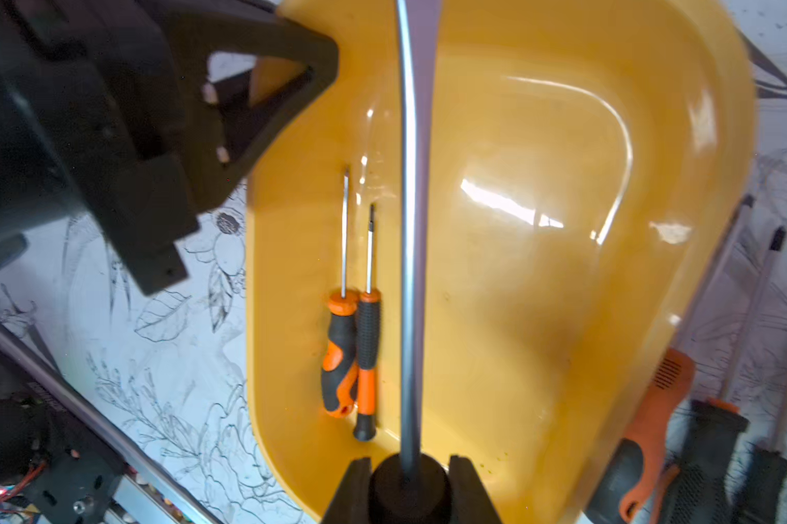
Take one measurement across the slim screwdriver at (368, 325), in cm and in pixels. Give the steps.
Actual span ~ 14.6 cm
Opposite edges: (364, 441), (373, 203)
Span in the image = sqrt((373 - 364)**2 + (441 - 203)**2) = 238 px
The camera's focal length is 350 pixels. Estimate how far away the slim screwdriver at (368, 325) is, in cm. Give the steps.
Depth = focal length * actual span / span in the image = 350 * 14.6 / 238 = 21.5 cm
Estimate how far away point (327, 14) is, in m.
0.130
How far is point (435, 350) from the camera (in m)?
0.204
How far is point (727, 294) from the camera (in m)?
0.210
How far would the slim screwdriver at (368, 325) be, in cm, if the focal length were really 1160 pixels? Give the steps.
Depth = focal length * actual span / span in the image = 1160 * 14.6 / 238 = 71.2 cm
